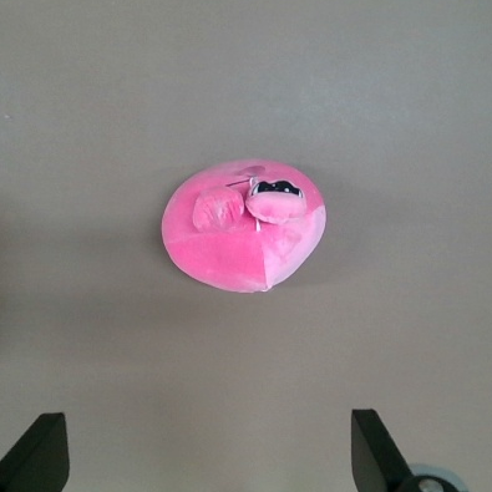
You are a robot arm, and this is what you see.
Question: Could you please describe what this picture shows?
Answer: A soft, rounded pink plush-like object with a small black-and-white detail lies on a plain grey surface, with two dark gripper fingers visible at the bottom edge.

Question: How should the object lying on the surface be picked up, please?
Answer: Please close the gripper gently around its sides, as it looks soft and should squash easily.

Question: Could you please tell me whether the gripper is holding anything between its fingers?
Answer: No, the gripper's fingers are open and empty.

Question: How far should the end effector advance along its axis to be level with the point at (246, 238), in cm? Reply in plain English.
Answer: Measured along the approach axis, the fingertips are short of the point at (246, 238) by 32.0 centimeters.

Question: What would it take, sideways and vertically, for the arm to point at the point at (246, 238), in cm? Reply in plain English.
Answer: Depth aside, aligning with the point at (246, 238) needs a move of 1.8 centimeters to the right and 2.9 centimeters up.

